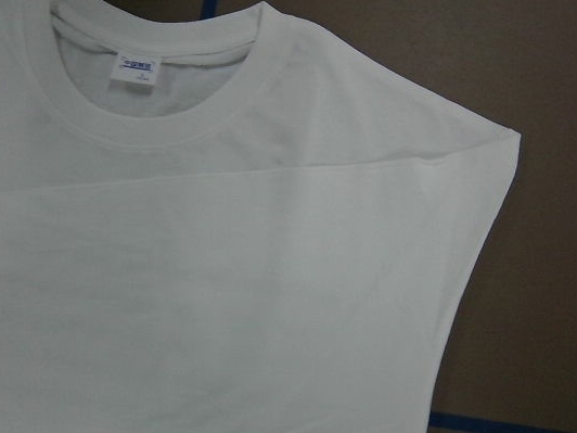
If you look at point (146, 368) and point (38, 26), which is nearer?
point (146, 368)

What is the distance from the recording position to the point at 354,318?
34.2cm

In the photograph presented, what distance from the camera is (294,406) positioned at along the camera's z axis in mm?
332

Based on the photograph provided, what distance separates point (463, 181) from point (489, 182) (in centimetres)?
1.9

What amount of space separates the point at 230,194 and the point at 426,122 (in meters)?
0.150

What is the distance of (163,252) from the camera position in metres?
0.342

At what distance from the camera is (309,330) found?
34.0 cm

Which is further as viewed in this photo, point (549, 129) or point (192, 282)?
point (549, 129)

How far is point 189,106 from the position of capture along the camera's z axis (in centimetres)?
35.6

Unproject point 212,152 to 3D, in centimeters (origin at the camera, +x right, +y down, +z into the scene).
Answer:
(-5.4, -4.5, 35.3)

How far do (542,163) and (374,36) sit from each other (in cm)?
15.3

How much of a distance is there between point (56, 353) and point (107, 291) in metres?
0.051

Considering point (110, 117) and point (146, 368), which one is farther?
point (110, 117)

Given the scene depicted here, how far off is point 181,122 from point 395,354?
8.60 inches

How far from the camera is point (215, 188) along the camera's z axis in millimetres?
349

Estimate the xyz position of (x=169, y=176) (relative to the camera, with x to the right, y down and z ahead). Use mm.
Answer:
(-83, -28, 349)

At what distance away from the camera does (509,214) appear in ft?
1.171

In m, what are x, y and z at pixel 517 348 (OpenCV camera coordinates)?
(0.158, 0.091, 0.345)

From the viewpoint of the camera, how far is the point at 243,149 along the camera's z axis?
354 mm

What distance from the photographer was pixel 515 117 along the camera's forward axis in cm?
36.6

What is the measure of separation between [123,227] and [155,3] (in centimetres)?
16.5
